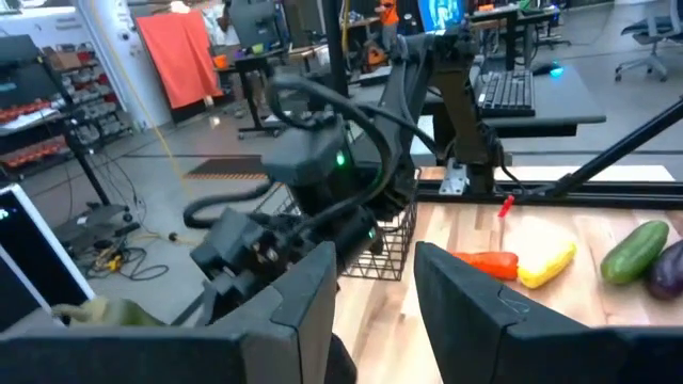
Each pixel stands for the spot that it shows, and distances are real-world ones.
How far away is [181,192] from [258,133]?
5.054ft

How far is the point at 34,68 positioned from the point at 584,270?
3.232 meters

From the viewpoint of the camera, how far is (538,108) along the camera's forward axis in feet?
3.214

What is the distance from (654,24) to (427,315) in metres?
5.176

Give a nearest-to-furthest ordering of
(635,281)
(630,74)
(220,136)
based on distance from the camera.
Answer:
1. (635,281)
2. (630,74)
3. (220,136)

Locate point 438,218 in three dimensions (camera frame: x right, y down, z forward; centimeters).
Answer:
(19.4, 4.8, 71.8)

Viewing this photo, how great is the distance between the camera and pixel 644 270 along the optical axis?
485 millimetres

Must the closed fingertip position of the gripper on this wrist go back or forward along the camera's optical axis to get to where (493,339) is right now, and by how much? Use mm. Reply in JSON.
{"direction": "back", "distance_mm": 49}

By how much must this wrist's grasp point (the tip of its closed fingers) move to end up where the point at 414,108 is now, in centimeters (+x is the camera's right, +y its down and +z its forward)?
(6.9, -11.7, 28.0)

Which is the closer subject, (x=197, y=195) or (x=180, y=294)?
(x=180, y=294)

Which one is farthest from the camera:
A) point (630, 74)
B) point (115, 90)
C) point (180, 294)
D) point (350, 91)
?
point (115, 90)

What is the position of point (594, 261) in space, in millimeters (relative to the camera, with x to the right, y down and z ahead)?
(391, 104, 534)

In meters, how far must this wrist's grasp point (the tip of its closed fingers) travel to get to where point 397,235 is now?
0.586

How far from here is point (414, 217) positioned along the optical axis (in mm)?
700

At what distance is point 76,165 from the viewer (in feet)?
15.037

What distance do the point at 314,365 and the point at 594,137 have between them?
11.104 ft

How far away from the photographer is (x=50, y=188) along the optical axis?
3.948 meters

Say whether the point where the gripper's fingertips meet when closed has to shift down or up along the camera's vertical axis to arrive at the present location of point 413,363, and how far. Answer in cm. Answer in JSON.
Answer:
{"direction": "down", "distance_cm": 19.7}

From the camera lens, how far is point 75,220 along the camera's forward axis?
2.933 meters

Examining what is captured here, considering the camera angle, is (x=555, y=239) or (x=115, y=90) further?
(x=115, y=90)

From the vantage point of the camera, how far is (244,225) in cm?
25.2

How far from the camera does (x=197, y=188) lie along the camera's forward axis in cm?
337.9

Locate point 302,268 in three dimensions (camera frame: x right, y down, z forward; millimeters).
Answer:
(-10, 18, 85)

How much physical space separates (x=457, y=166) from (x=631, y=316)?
47.2 centimetres

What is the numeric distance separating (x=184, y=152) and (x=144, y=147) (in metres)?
0.973

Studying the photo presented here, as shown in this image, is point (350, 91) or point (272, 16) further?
point (272, 16)

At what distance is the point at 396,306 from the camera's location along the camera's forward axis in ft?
1.744
